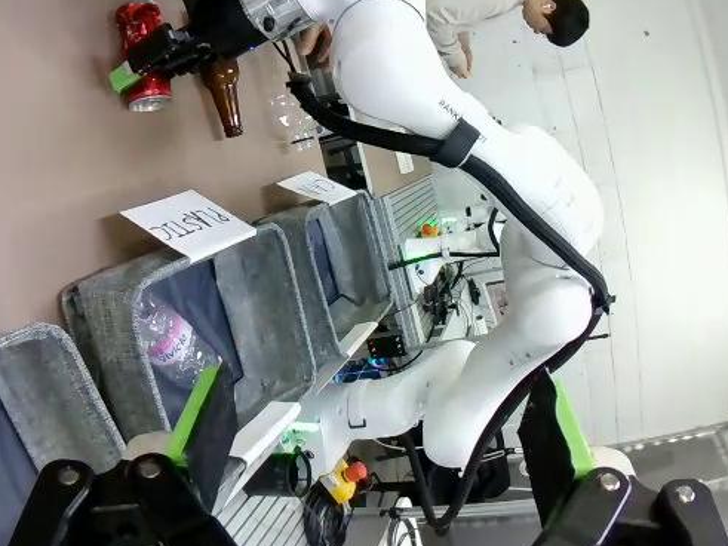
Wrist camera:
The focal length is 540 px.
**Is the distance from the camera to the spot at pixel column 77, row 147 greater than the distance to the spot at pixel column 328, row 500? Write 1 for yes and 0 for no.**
0

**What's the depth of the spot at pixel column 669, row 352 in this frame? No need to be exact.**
278 cm.

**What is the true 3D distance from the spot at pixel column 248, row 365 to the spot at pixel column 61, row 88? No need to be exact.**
41 cm.

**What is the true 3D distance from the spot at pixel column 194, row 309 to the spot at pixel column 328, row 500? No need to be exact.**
59 cm.

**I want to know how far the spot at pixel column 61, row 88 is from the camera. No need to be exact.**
47 cm.

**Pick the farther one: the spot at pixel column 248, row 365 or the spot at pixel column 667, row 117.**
The spot at pixel column 667, row 117.

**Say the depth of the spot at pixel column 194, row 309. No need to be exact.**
64 cm.

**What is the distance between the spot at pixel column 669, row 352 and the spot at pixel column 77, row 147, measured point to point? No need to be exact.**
315 cm.

